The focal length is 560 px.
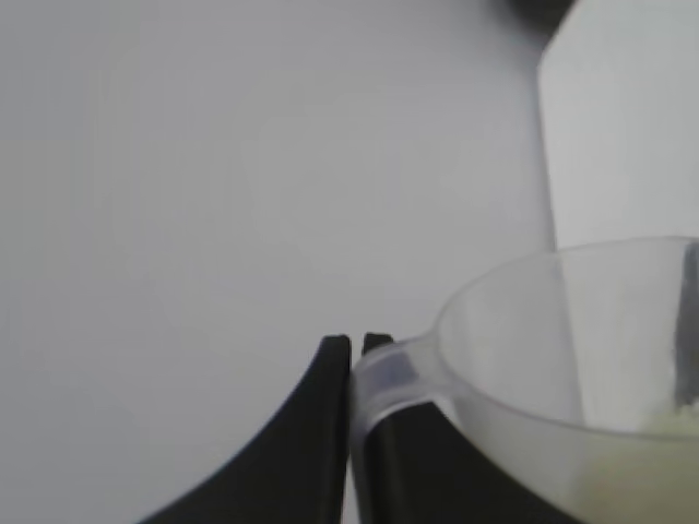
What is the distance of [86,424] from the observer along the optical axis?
1.562 feet

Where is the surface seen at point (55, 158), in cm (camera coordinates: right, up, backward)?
(-30.4, 8.9, -56.5)

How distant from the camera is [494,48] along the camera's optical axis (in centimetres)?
83.5

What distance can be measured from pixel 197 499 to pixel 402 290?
542 mm

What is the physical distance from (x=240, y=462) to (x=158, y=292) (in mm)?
493

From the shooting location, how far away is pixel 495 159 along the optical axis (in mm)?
729

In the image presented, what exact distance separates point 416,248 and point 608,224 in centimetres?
19.7

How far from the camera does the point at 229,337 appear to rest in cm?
53.3

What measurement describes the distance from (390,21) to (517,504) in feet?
2.67

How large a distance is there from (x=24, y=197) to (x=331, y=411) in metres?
0.56

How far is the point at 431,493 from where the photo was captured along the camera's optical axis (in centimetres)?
6.6

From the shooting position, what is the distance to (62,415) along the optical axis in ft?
1.56

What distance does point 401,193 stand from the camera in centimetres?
65.9

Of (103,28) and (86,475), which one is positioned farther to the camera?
(103,28)

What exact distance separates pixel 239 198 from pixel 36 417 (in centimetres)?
27.3

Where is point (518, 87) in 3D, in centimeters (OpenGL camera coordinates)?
(22.8, 22.8, -80.8)

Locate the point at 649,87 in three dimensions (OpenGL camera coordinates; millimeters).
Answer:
(275, 151, -538)

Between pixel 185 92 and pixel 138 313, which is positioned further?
pixel 185 92

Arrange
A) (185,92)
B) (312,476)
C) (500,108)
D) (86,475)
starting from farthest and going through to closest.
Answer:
(500,108) → (185,92) → (86,475) → (312,476)

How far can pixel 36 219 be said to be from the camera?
0.54 m

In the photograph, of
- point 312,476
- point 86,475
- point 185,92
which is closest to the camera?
point 312,476

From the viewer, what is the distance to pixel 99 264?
532 mm

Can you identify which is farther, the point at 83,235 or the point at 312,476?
the point at 83,235
